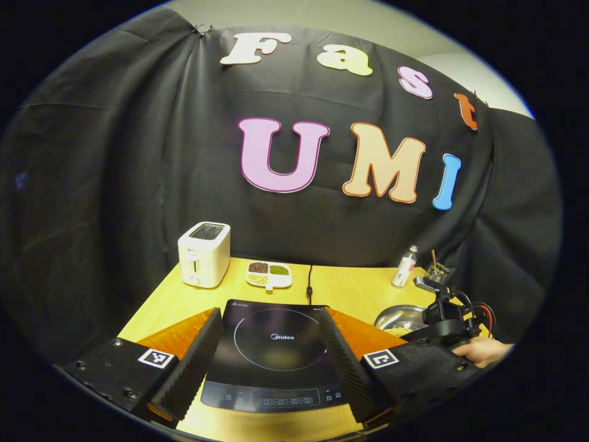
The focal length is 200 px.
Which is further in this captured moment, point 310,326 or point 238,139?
point 238,139

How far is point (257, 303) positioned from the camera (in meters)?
0.437

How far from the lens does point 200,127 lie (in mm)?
613

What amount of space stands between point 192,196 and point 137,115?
459 mm

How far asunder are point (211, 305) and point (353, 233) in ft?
1.867

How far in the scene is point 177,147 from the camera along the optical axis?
61.7 cm

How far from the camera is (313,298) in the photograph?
1.860ft

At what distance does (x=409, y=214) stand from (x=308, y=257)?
18.47 inches

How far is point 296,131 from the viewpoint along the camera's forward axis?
0.610 meters

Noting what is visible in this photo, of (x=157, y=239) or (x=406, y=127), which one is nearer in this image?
(x=406, y=127)

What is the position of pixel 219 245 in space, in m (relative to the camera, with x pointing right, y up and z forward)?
(-0.215, -0.082, 0.531)

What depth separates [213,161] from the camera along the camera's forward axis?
65.9cm

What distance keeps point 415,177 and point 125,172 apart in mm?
1100

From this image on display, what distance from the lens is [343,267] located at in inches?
31.35

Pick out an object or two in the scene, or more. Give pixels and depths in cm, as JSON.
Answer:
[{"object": "stick", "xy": [433, 255], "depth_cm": 70.8}, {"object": "small bottle", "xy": [405, 267], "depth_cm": 62.5}, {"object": "white toaster", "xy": [204, 254], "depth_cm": 48.7}, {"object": "cooktop", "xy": [274, 350], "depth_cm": 30.3}, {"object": "pot", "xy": [399, 318], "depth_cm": 39.3}]

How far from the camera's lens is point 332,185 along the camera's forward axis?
0.672m

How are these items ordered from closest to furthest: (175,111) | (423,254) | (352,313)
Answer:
(352,313) < (175,111) < (423,254)

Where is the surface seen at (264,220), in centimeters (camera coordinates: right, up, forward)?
(-11.3, 0.1, 72.9)
